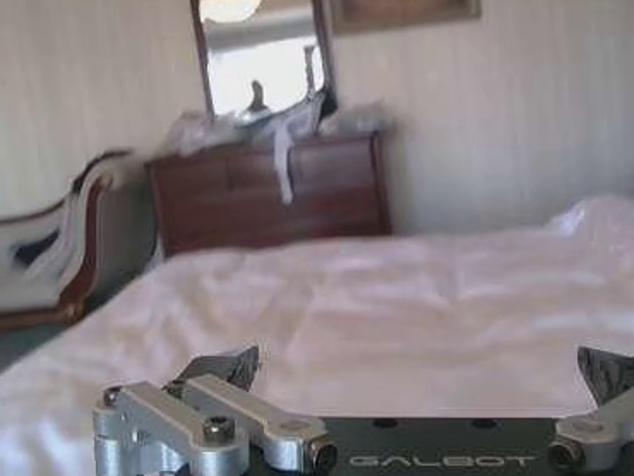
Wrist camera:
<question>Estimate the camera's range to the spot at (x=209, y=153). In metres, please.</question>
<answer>Approx. 3.368 metres</answer>
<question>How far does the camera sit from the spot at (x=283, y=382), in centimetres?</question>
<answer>Approx. 92.9 centimetres</answer>
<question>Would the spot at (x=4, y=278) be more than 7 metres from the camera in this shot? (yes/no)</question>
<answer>No</answer>
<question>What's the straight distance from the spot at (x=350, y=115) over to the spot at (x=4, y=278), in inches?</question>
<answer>Approx. 76.5 inches</answer>
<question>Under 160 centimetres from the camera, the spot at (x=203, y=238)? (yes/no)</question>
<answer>No</answer>
